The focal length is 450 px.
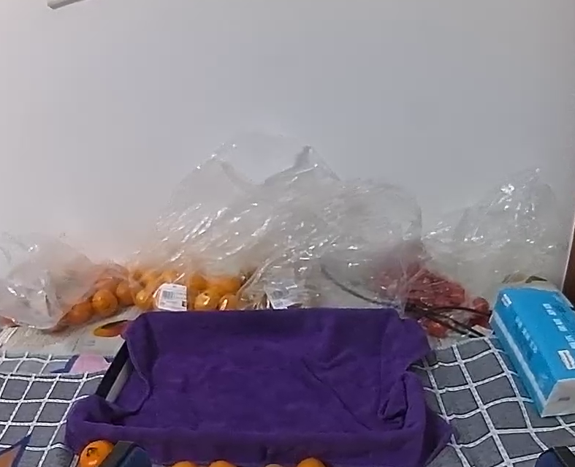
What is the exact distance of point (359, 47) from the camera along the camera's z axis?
58.2cm

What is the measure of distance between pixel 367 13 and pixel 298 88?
0.470 ft

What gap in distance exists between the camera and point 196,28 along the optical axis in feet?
1.911

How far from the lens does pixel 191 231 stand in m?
0.618

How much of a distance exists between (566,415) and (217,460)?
1.157ft

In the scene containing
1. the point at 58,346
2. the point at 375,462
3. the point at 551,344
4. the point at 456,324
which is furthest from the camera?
the point at 58,346

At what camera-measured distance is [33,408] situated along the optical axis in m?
0.448

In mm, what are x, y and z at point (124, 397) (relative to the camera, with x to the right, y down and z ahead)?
(-185, 172, 453)

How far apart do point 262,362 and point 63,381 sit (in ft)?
0.839

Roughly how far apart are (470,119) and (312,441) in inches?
19.39

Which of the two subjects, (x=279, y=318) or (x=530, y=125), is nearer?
(x=279, y=318)

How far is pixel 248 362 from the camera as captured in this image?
0.499m

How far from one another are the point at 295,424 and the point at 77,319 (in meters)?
0.390

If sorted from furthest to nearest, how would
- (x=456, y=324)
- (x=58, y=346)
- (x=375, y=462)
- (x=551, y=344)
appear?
(x=58, y=346)
(x=456, y=324)
(x=551, y=344)
(x=375, y=462)

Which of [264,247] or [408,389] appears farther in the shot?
[264,247]

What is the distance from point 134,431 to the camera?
369 mm

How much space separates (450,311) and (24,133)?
703 millimetres

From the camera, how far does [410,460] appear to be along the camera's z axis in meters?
0.335

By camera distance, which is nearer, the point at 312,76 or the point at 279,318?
the point at 279,318

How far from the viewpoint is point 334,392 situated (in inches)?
17.37

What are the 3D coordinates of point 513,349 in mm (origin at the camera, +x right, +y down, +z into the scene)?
(246, 120, 433)

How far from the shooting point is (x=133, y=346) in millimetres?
503

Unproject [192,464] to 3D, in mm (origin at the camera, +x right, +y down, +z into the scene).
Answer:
(-87, 193, 345)
